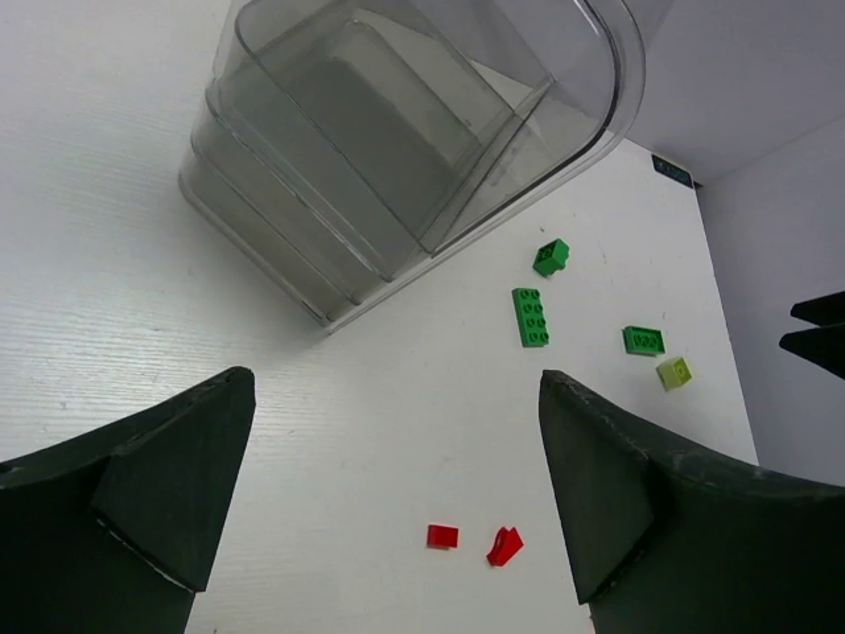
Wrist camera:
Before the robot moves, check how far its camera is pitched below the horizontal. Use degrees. approximately 53 degrees
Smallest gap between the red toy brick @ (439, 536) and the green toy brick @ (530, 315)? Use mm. approximately 203 millimetres
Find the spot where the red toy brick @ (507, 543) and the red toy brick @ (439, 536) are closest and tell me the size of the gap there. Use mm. approximately 39 millimetres
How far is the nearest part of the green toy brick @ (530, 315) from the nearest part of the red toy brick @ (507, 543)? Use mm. approximately 183 millimetres
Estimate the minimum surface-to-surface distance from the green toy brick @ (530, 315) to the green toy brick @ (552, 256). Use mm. approximately 33 millimetres
